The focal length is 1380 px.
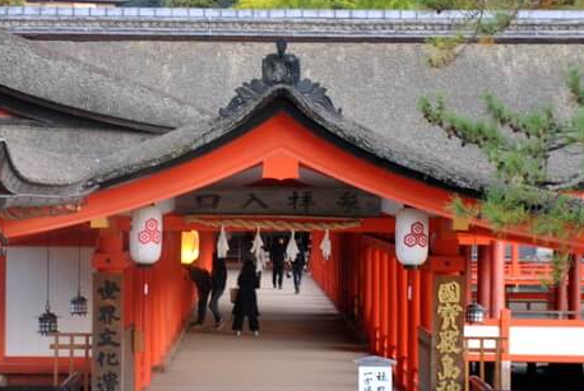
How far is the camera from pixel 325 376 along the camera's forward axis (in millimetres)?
21276

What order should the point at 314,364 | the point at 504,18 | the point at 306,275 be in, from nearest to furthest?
1. the point at 504,18
2. the point at 314,364
3. the point at 306,275

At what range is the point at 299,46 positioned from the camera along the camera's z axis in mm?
24150

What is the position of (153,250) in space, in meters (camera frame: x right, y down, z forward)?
(-1.49, 0.59, 14.82)

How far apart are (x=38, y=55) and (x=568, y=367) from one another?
35.5 ft

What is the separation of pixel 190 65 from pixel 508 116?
14.2 m

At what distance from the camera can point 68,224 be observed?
1425cm

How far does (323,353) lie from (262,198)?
905cm

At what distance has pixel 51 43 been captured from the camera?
24.2 meters

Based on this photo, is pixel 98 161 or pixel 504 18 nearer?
pixel 504 18

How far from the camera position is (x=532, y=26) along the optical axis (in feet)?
80.1

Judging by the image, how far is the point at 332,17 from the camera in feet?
80.3

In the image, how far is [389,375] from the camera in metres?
11.7

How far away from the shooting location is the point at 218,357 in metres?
23.7

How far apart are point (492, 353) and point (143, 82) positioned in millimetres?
7443

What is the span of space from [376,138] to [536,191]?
519 cm

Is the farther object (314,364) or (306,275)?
(306,275)

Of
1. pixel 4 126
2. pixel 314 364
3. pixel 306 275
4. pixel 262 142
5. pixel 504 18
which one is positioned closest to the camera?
pixel 504 18

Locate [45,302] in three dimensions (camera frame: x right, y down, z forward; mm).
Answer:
(-3015, 1308, 16749)

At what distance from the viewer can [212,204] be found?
16.1 m

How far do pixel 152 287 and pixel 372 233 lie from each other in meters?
3.34

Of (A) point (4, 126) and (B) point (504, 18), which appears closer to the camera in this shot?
(B) point (504, 18)

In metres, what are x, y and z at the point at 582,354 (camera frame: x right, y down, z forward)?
(4.31, 2.37, 20.63)
